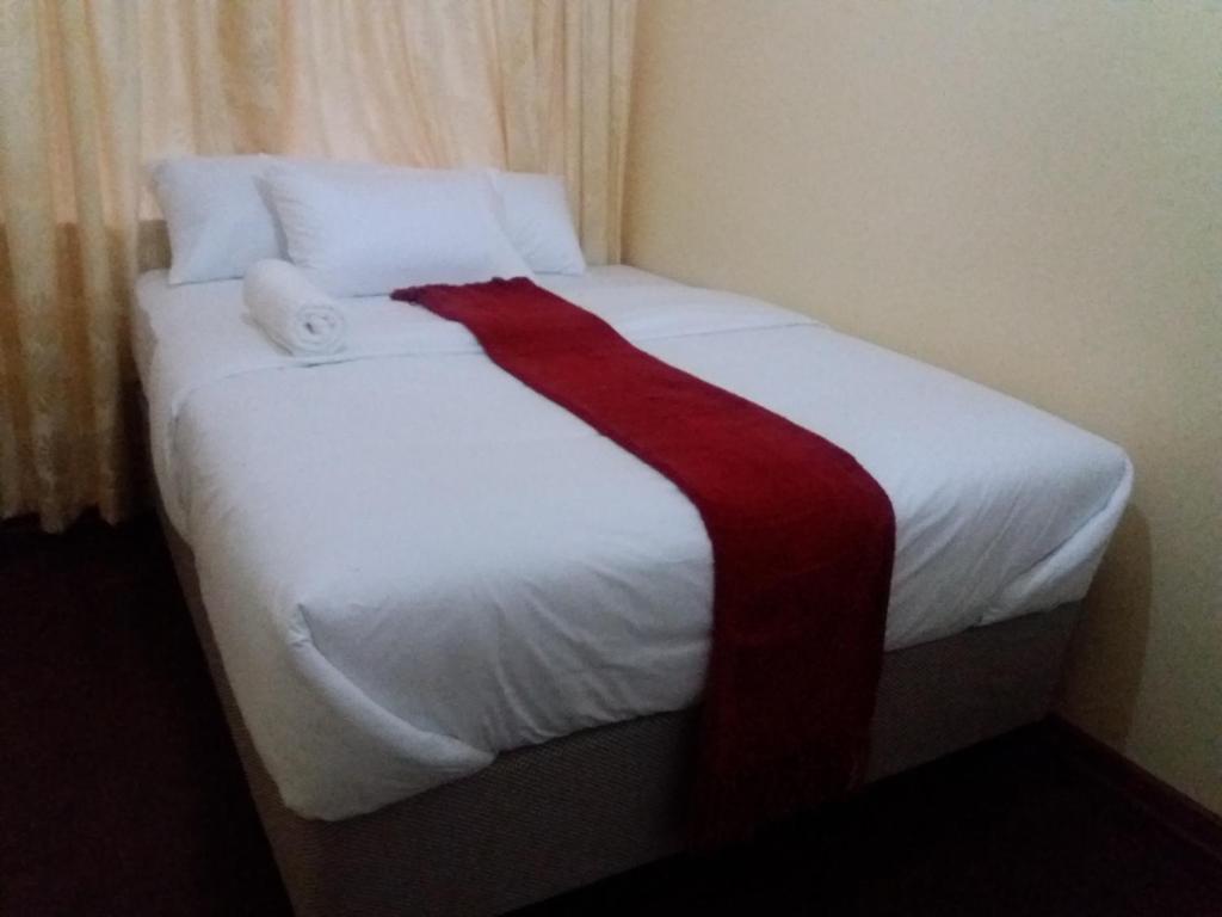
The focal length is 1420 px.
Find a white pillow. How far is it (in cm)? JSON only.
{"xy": [392, 226], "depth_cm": 406.0}
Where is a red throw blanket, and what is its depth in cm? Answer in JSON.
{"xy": [755, 539], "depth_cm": 265.9}
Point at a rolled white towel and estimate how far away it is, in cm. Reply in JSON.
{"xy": [294, 309], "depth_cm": 327.1}
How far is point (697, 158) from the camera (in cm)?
467.6
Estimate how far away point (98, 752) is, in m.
3.208
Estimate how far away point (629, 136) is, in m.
5.023
